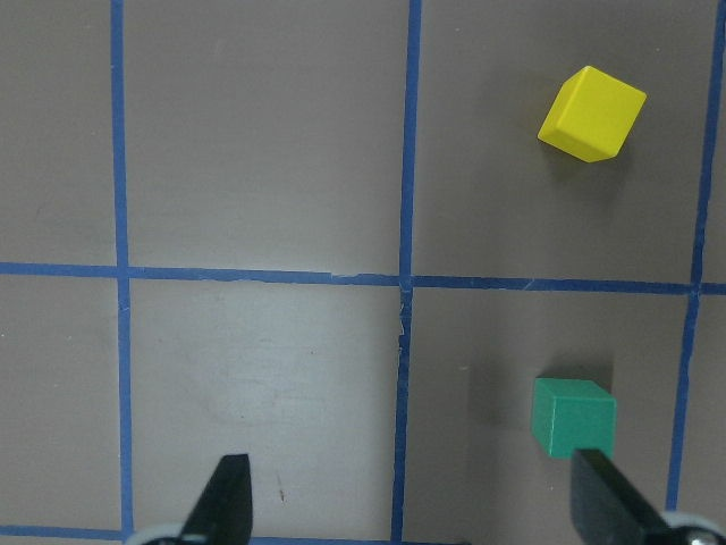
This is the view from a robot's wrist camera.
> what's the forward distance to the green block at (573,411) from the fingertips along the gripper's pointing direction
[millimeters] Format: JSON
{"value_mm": 235}
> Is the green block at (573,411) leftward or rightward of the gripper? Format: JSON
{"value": "right"}
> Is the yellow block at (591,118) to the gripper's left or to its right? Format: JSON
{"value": "right"}
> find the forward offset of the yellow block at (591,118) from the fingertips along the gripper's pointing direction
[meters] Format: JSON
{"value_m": 0.237}
